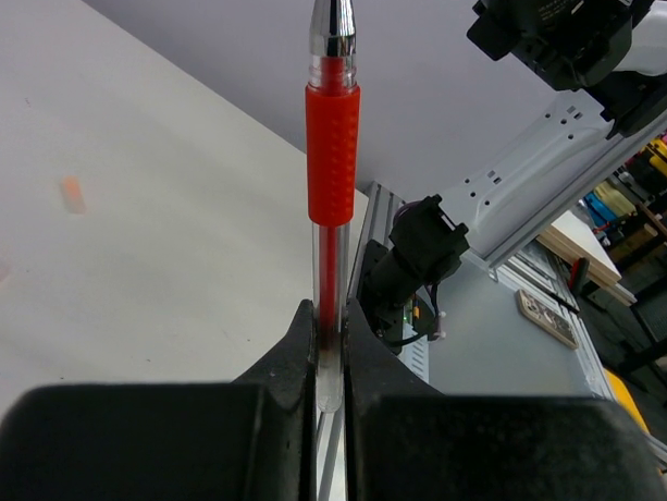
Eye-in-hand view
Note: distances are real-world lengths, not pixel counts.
The direct distance between the spot at pixel (651,387) and the spot at pixel (171,207) works out to four hundred twenty-two centimetres.
The direct distance between the spot at pixel (356,371) and the spot at pixel (269,463) works out to four centimetres.
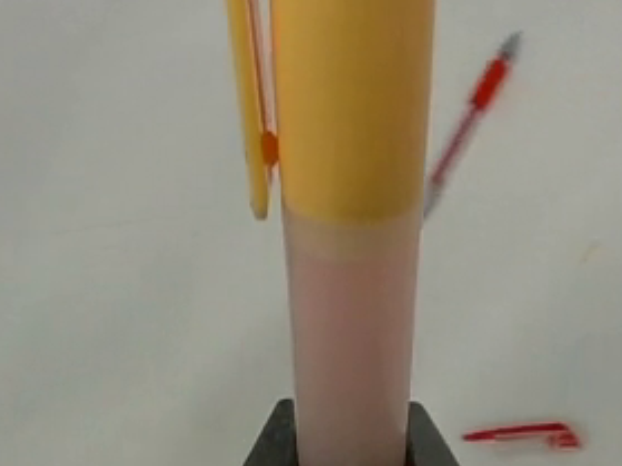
The direct distance between the spot at pixel (166,404) and the spot at pixel (389,266) works out to thirty-seven centimetres.
The direct distance between the spot at pixel (328,241) and the spot at pixel (596,371) works out to thirty-three centimetres.
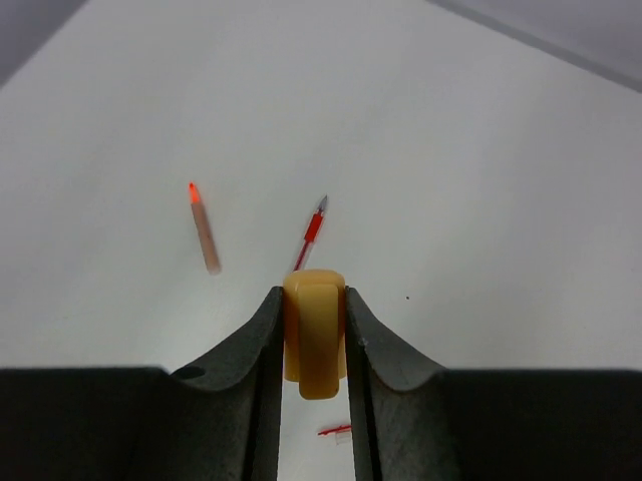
The direct distance between the spot at pixel (289,65) and the spot at pixel (620,344) works out to forty-six centimetres.
The direct distance between the spot at pixel (526,151) and the spot at pixel (280,104) works out to twenty-eight centimetres.
